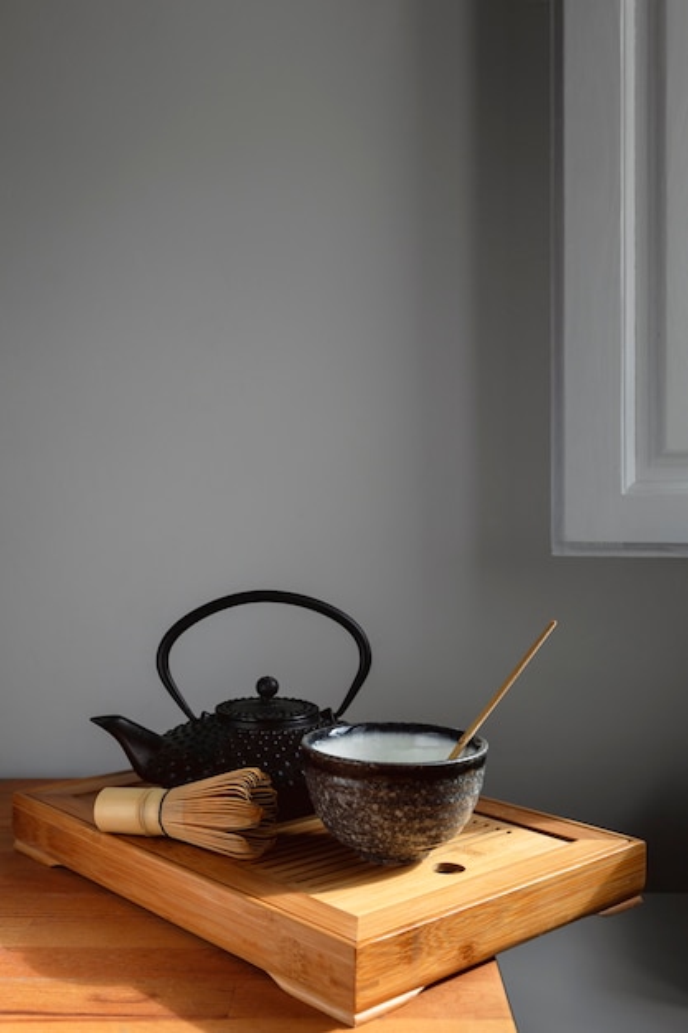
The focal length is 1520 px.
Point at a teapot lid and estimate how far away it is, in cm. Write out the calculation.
Pixel: (268, 710)
Edges: (215, 708), (319, 712)
Size in pixels = √((319 - 215)² + (712 - 708)²) = 104 px
True size ≈ 7.3 cm
Distance from the camera = focal length × true size / size in pixels = 1520 × 7.3 / 104 = 106.7 cm
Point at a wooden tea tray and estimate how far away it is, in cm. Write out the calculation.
Pixel: (350, 896)
Edges: (18, 847), (632, 896)
Size in pixels = √((632 - 18)² + (896 - 847)²) = 616 px
True size ≈ 38.1 cm
Distance from the camera = focal length × true size / size in pixels = 1520 × 38.1 / 616 = 94.0 cm
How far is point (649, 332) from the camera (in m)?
1.03
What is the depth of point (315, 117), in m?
1.27
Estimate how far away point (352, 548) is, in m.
1.27
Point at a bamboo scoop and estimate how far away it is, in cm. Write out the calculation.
Pixel: (500, 692)
Edges: (449, 759), (555, 621)
Size in pixels = √((555 - 449)² + (759 - 621)²) = 174 px
True size ≈ 11.1 cm
Distance from the camera = focal length × true size / size in pixels = 1520 × 11.1 / 174 = 97.0 cm
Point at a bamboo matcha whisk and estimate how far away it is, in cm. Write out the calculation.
Pixel: (198, 812)
Edges: (94, 809), (276, 814)
Size in pixels = √((276 - 94)² + (814 - 809)²) = 182 px
True size ≈ 11.8 cm
Distance from the camera = focal length × true size / size in pixels = 1520 × 11.8 / 182 = 98.5 cm
